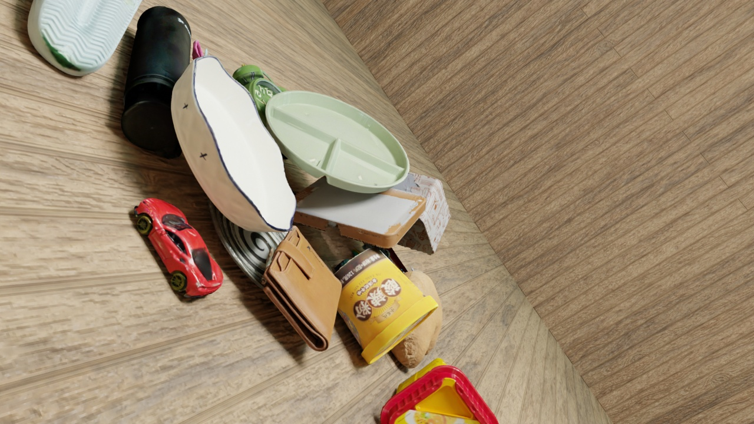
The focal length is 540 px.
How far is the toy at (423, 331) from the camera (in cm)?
87.2
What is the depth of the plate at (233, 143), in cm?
59.4
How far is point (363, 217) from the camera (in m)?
0.77
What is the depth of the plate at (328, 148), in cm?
80.2
